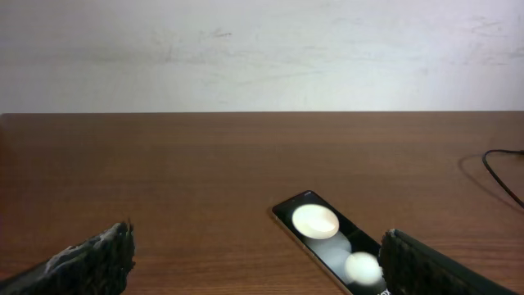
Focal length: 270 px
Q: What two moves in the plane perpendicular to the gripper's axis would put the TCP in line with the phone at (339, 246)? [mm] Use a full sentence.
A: The alignment correction needed for the phone at (339, 246) in the gripper frame is 87 mm right and 159 mm down.
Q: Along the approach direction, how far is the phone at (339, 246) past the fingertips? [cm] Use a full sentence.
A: The remaining forward travel before the fingers are even with the phone at (339, 246) is 15.0 cm.
